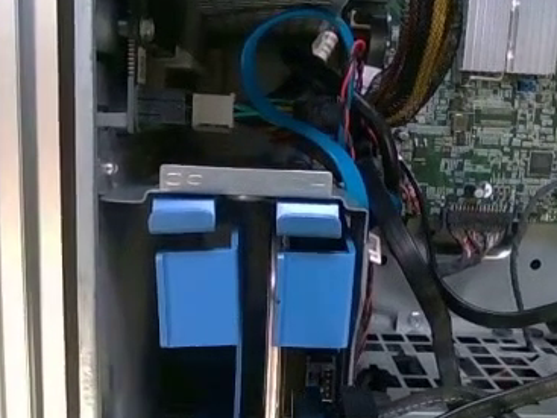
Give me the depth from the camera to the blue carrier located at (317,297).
Roughly 15.8 cm from the viewpoint.
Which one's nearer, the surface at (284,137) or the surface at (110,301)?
The nearer one is the surface at (110,301).
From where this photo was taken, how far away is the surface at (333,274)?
Estimated at 15.7 cm.
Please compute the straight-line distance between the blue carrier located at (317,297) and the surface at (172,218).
Roughly 4.3 cm in a straight line.
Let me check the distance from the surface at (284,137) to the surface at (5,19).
It comes to 17.8 cm.
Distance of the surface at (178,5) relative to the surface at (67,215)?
I'd say 7.4 cm.
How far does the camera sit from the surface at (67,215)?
Roughly 14.5 cm from the viewpoint.
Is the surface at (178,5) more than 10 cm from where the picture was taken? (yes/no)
Yes
